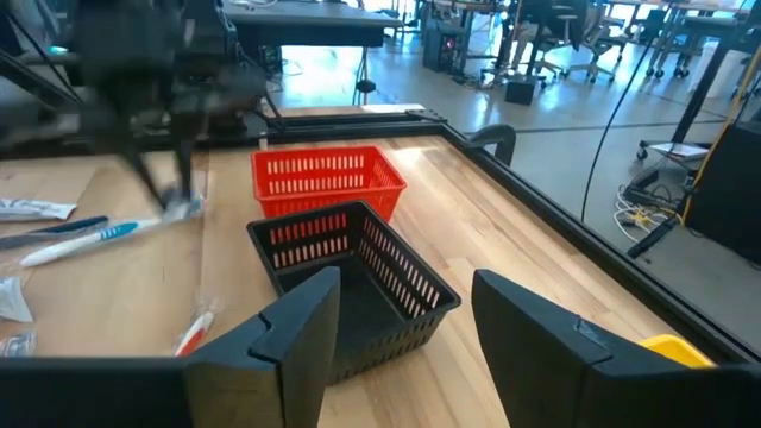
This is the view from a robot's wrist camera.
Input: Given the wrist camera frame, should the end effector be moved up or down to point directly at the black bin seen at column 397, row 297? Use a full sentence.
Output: The gripper, to aim squarely at the black bin, must move in the image down.
